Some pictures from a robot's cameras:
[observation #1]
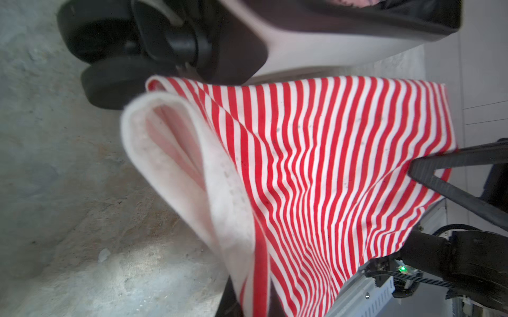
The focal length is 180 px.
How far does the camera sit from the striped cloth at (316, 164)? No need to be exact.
16 centimetres

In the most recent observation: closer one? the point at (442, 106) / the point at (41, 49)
the point at (41, 49)

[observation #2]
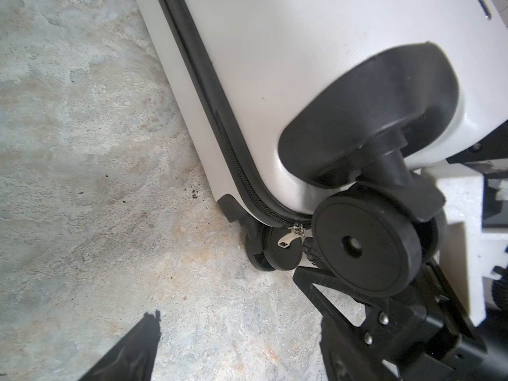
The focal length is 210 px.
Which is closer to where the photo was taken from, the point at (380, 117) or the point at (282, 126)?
the point at (380, 117)

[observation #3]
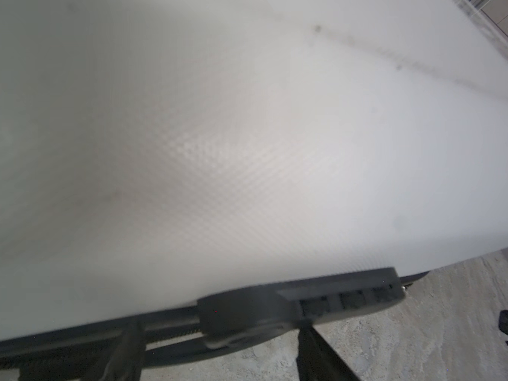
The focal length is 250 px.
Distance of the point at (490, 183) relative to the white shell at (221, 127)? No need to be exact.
10 centimetres

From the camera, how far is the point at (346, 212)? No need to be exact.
7 centimetres

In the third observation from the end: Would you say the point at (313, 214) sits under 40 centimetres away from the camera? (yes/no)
yes

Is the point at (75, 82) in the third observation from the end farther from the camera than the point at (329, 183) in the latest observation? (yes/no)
yes

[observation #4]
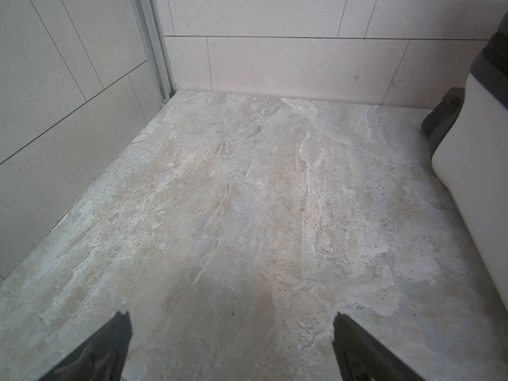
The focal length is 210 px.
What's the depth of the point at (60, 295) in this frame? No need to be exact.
16 centimetres

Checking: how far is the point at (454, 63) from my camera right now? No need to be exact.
35 centimetres

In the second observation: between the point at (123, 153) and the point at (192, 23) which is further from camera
the point at (123, 153)

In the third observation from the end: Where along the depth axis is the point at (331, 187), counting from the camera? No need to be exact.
15 centimetres

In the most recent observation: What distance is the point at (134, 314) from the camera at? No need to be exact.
15 centimetres

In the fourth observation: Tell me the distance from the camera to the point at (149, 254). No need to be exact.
19 centimetres

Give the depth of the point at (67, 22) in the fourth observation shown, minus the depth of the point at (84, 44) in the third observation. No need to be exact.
20 centimetres

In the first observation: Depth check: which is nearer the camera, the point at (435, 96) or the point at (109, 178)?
the point at (109, 178)

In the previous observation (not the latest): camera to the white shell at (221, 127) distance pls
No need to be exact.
5 centimetres

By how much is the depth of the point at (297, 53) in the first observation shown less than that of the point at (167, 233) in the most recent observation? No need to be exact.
7 centimetres

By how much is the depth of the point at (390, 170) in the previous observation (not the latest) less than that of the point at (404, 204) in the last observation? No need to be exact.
16 centimetres

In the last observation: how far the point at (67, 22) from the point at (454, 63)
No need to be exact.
52 centimetres

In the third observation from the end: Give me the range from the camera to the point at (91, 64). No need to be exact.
24 centimetres

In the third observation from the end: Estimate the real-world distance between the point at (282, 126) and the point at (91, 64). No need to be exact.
26 centimetres

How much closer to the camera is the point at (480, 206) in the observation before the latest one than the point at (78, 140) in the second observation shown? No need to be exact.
11 centimetres

